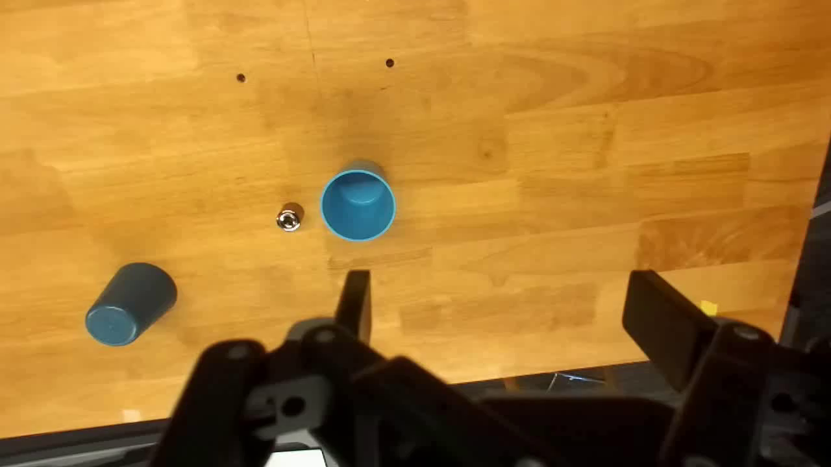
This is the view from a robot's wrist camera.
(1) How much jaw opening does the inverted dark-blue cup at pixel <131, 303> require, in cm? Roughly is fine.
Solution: That'd be about 7 centimetres.
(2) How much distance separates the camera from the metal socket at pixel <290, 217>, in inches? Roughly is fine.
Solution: I'd say 22 inches.
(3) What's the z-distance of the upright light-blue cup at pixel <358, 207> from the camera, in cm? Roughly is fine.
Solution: That's 55 centimetres.
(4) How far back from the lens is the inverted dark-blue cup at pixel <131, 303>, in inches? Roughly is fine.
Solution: The inverted dark-blue cup at pixel <131, 303> sits about 21 inches away.
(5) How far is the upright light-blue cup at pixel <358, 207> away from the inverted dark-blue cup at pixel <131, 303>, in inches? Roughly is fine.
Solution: Roughly 11 inches.
